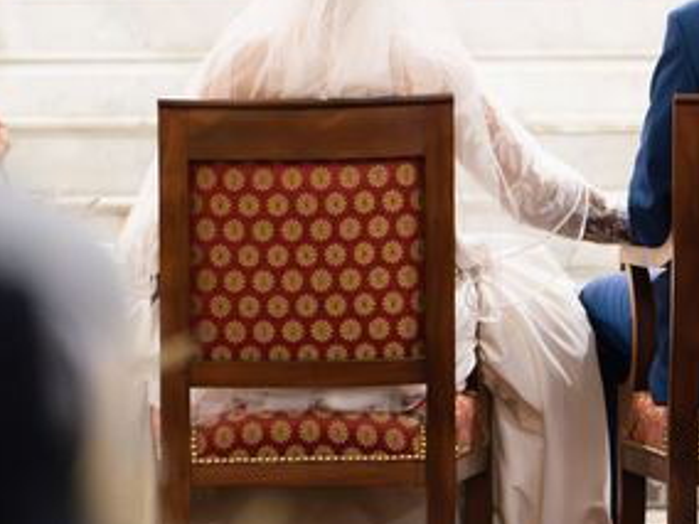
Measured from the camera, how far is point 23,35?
15994 millimetres

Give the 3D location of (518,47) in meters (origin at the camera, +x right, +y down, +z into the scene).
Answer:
(0.50, -0.64, 16.03)

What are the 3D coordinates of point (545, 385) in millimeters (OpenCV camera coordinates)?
(403, 254, 11095)

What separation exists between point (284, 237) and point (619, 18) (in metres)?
6.02

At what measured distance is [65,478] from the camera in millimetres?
2516

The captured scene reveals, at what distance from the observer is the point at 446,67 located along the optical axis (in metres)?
10.8

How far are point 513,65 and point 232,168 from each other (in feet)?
19.5

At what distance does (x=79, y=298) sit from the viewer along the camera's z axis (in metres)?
2.63

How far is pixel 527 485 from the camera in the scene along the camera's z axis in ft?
36.8

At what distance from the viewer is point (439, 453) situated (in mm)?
10349

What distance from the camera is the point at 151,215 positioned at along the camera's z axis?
11.1 metres

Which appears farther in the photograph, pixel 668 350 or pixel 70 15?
pixel 70 15

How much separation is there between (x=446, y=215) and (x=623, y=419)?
963 millimetres

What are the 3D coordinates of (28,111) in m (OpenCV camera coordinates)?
(-0.94, -0.44, 15.81)

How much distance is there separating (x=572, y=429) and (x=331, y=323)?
1122 millimetres

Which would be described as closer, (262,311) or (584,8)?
(262,311)

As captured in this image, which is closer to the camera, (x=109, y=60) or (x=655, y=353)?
(x=655, y=353)

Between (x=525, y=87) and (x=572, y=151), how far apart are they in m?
0.80

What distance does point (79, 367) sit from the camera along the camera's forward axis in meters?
2.62

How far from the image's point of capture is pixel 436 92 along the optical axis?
35.3 feet

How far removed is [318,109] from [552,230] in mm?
1157
